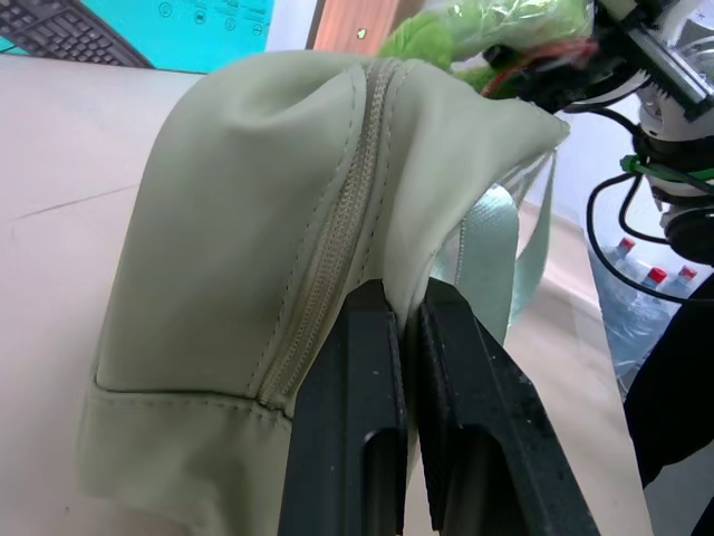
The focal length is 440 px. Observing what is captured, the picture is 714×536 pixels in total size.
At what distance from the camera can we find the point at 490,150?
0.315ft

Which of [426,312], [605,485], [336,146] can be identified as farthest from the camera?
[605,485]

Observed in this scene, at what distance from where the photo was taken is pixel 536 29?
0.133 meters

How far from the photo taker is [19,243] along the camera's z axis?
0.237 m

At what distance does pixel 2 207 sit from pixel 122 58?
0.405 m

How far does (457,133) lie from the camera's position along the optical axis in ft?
0.314

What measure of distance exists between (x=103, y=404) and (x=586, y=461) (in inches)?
9.68

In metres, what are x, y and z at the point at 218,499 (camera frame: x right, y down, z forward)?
(-0.036, 0.060, 0.113)

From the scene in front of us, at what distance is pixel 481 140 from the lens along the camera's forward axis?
0.097 m

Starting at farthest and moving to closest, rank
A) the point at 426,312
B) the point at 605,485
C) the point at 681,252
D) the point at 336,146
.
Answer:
the point at 681,252
the point at 605,485
the point at 336,146
the point at 426,312

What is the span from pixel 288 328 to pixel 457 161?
0.054m

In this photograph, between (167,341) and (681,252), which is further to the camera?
(681,252)

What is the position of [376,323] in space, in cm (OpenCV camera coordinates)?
(0.3, 0.9, 7.1)

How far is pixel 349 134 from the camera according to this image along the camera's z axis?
96 mm

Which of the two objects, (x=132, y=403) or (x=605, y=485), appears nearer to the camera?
(x=132, y=403)

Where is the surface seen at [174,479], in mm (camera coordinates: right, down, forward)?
(-48, 55, 113)

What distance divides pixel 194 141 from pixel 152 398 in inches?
2.47

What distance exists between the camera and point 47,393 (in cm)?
16.9

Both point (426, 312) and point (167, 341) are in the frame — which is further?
point (167, 341)

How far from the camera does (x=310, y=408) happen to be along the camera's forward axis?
0.202ft

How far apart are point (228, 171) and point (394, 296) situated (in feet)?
0.143

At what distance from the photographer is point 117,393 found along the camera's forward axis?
107 mm

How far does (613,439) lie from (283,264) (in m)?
0.263
